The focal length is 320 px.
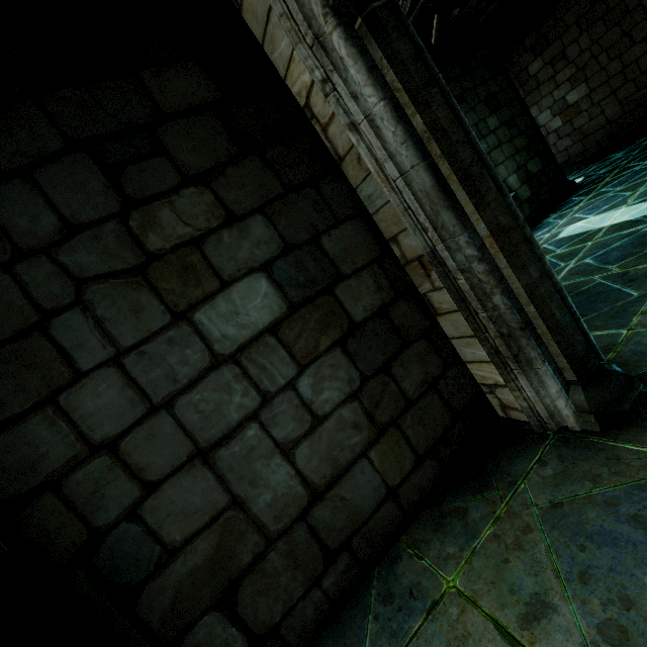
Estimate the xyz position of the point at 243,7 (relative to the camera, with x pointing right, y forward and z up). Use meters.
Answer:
(-0.56, 2.27, 2.22)

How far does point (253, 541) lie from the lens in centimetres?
195

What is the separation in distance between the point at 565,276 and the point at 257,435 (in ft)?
14.8

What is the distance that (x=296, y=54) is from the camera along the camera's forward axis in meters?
2.14

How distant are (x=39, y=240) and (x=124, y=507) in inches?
59.6

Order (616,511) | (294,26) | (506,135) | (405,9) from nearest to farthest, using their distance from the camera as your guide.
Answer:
(616,511) < (294,26) < (405,9) < (506,135)

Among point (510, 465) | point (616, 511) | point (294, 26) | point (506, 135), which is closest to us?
point (616, 511)

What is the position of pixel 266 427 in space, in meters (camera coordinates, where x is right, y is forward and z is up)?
(-0.36, 2.05, -0.66)

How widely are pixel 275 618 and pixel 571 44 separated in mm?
13978

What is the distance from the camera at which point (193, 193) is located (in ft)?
6.74

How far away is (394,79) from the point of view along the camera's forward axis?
192cm

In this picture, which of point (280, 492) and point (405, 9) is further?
point (405, 9)

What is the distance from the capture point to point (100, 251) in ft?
6.04

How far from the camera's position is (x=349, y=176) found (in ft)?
8.05

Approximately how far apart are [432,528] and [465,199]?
2183mm

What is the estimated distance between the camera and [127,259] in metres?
1.89

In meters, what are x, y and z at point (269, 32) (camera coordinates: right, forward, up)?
(-0.37, 2.23, 2.00)

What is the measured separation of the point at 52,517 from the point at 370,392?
191cm

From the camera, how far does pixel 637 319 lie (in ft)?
9.07

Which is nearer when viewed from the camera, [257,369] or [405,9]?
[257,369]

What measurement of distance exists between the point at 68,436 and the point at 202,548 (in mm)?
962

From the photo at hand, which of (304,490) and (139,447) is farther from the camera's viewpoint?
(304,490)

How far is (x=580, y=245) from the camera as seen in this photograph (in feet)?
16.2
